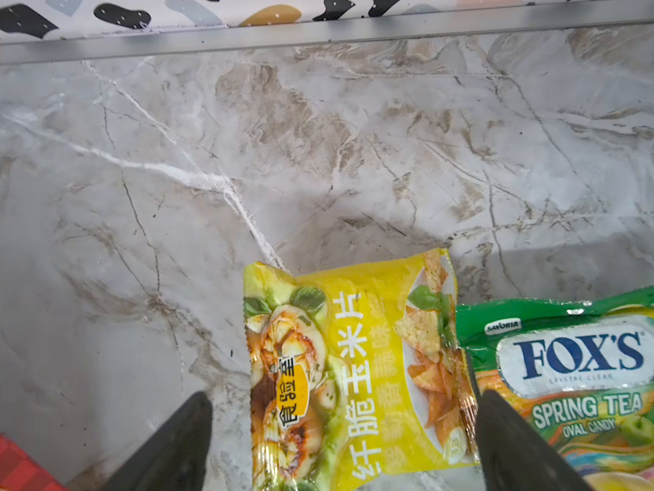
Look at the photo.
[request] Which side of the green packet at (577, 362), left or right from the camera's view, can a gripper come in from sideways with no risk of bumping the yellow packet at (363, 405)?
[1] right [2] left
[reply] 1
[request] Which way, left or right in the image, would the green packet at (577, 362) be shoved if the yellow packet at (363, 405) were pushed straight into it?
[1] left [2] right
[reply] 2
